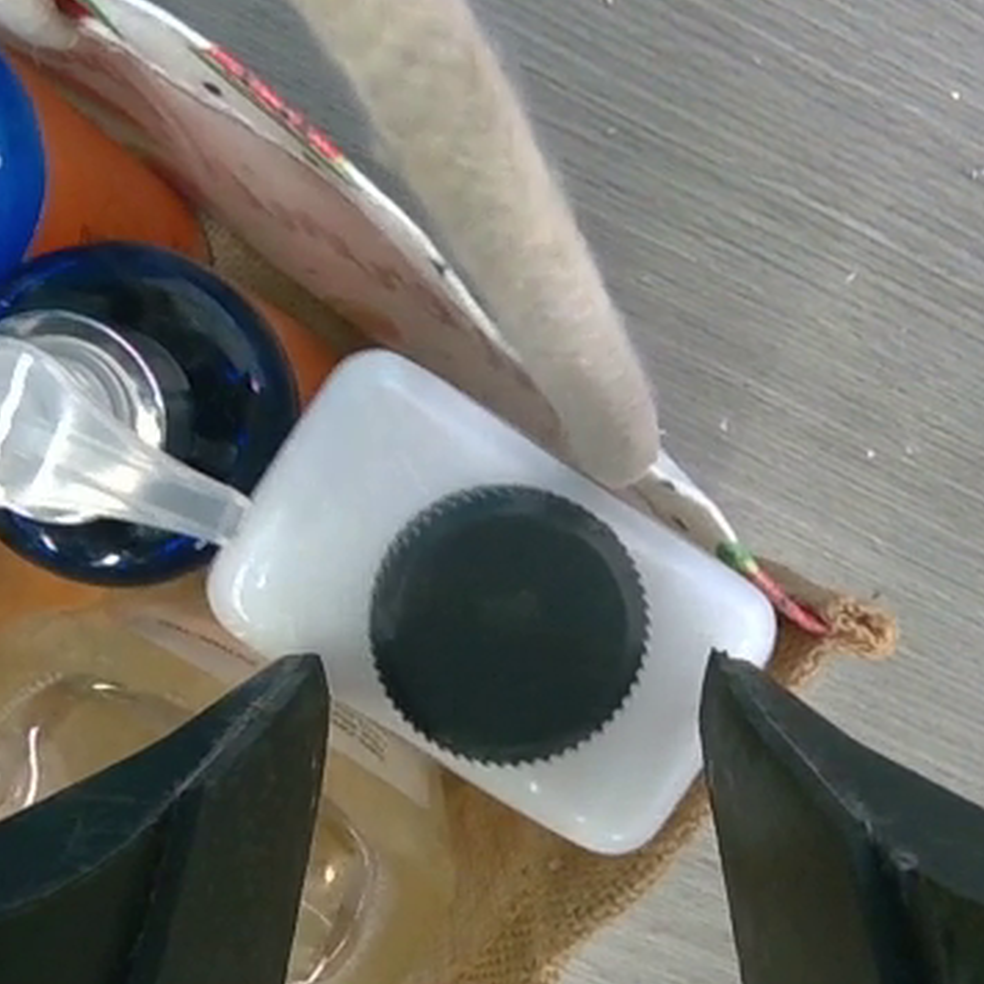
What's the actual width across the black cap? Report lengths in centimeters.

3.5 centimeters

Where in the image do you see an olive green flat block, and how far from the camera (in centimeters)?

Not found

